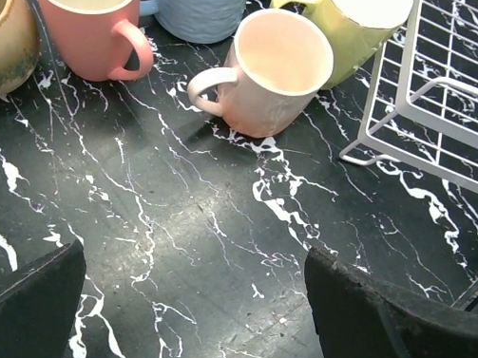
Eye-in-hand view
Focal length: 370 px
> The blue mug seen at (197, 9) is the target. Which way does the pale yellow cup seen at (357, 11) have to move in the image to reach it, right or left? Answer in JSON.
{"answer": "left"}
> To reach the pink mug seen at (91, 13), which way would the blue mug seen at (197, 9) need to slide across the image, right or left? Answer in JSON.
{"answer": "left"}
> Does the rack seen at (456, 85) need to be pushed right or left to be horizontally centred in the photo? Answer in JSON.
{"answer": "left"}
